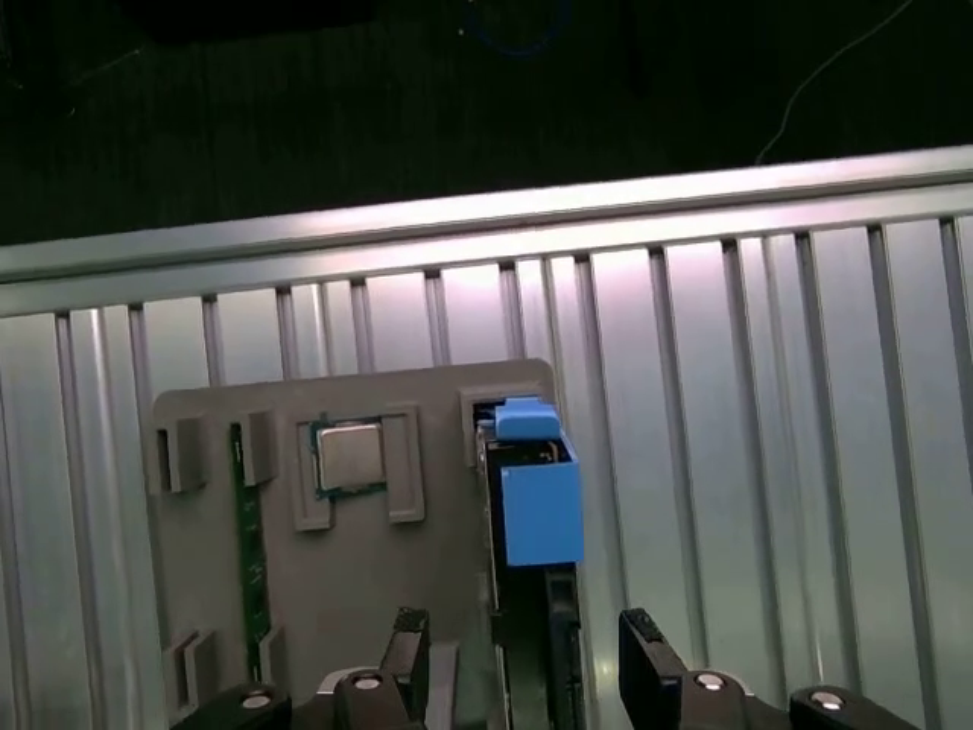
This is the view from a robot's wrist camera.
**Question:** If this photo were rotated 180 degrees, which would then sit nearer the top edge, the thin green circuit strip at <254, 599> or the square silver processor chip at <350, 449>?
**Answer:** the thin green circuit strip

**Question:** The thin green circuit strip would vanish from the frame earliest under a pan in which direction, right or left?
**Answer:** right

